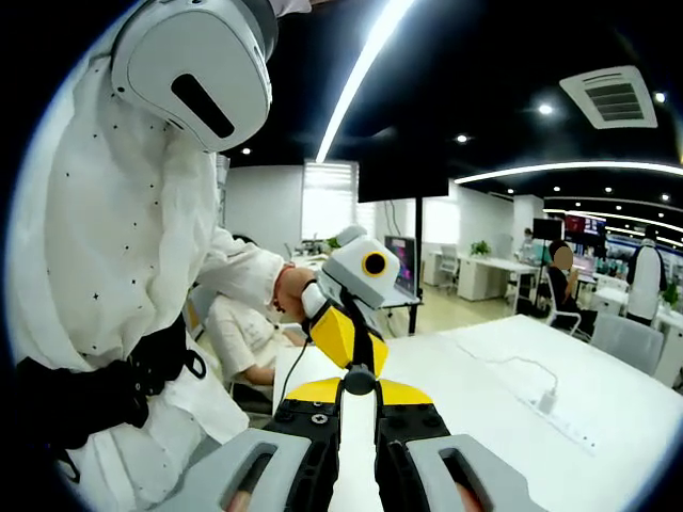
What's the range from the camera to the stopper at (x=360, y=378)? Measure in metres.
0.113 metres
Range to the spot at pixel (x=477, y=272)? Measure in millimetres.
3561 millimetres
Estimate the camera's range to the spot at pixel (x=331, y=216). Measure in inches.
177.5 inches
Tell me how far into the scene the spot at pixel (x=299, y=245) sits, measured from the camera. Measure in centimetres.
411.3 centimetres
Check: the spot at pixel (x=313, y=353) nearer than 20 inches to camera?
no
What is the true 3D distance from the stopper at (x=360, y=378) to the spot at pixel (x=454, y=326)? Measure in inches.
116.8 inches
